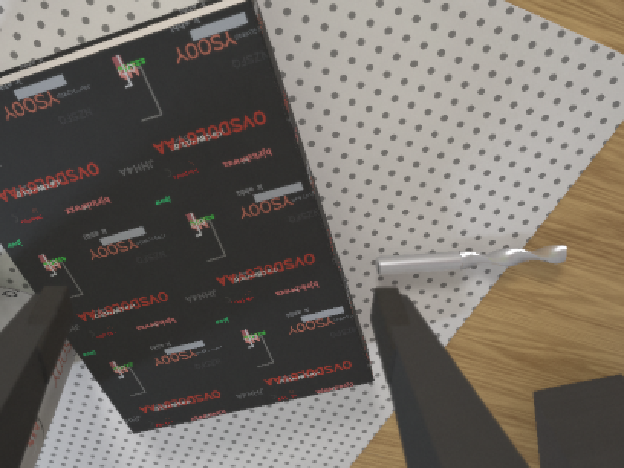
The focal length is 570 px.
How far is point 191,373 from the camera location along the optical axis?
0.292m

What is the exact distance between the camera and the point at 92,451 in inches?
14.39

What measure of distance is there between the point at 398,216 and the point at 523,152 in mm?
62

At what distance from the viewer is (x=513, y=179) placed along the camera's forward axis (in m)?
0.271

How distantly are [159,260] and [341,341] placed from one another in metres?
0.099

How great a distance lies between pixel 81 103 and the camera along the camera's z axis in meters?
0.206

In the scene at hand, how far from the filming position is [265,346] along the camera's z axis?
28.4 centimetres

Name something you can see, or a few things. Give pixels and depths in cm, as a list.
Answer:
- book (164, 213): 23.6 cm

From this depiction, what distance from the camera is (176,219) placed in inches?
9.37

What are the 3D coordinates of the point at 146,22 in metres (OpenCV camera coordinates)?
(-0.065, -0.083, 0.215)

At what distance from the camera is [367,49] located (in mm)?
231

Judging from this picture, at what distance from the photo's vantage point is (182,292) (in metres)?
0.261

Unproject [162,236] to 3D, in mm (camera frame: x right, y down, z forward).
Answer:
(-65, 1, 242)
